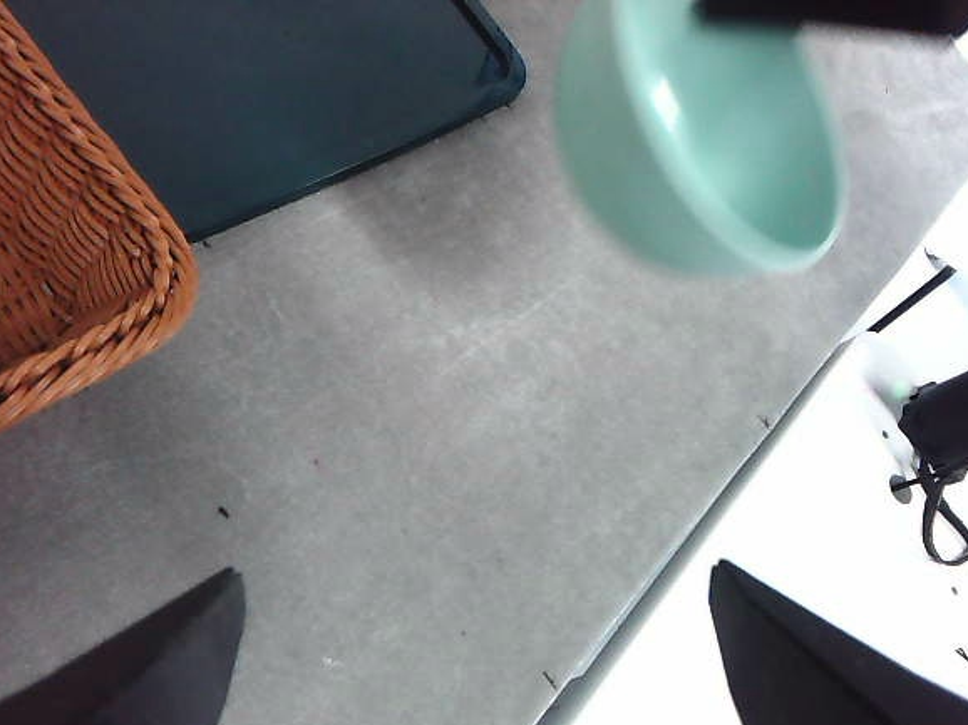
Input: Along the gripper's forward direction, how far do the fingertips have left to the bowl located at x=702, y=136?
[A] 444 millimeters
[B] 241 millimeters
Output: B
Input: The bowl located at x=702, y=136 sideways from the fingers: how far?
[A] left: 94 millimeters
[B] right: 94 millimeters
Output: B
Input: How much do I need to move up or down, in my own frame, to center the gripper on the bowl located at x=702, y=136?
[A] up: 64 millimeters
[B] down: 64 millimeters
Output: A
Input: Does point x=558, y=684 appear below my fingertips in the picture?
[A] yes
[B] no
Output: A
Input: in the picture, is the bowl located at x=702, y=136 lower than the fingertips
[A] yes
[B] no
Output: B
